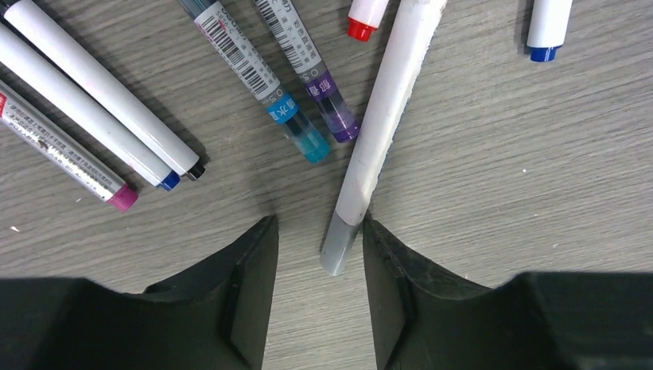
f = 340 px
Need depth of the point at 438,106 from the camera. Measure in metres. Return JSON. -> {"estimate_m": 0.124}
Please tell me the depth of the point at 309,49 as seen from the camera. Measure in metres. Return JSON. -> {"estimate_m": 0.105}
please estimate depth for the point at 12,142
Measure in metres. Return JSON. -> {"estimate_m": 0.128}
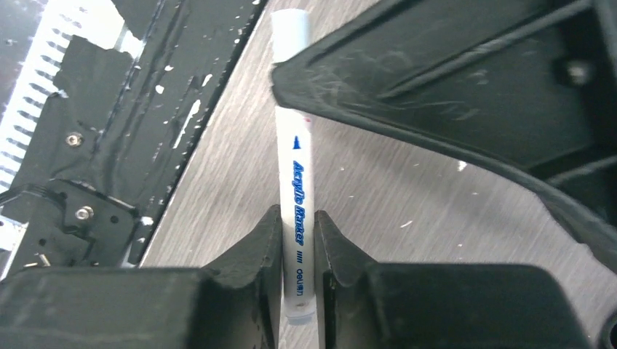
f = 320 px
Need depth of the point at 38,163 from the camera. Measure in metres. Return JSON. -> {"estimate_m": 0.231}
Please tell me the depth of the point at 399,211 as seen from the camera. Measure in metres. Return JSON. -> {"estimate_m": 0.255}
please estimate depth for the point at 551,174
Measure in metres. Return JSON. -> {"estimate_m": 0.086}
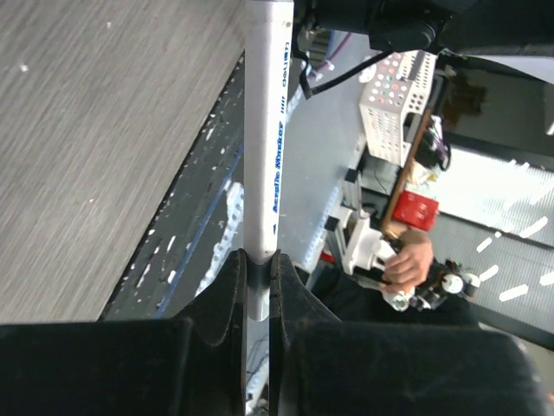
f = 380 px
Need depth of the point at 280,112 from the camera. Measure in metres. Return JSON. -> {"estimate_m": 0.111}
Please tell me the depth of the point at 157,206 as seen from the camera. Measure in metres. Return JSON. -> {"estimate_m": 0.267}
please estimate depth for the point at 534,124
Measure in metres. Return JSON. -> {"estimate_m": 3.008}
